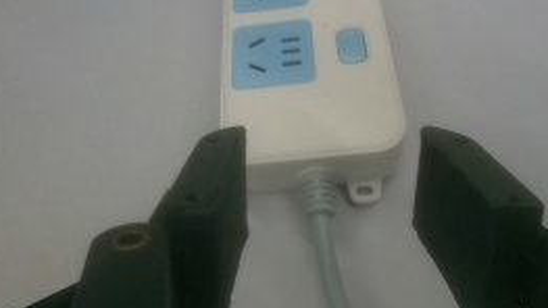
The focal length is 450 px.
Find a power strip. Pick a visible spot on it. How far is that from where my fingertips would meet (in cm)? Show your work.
Where the fingertips would meet: at (328, 157), depth ≈ 11.2 cm
Power strip: at (311, 94), depth ≈ 17.9 cm
Forward = object depth - fingertip depth = 17.9 - 11.2 = 6.7 cm
Right of the fingertips ≈ -0.2 cm
Down from the fingertips ≈ -2.1 cm
Distance = sqrt(forward^2 + right^2 + down^2) = sqrt(6.7^2 + (-0.2)^2 + (-2.1)^2) = 7.0 cm
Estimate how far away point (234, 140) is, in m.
0.10
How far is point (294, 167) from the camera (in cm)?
17.2
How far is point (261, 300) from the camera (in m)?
0.17
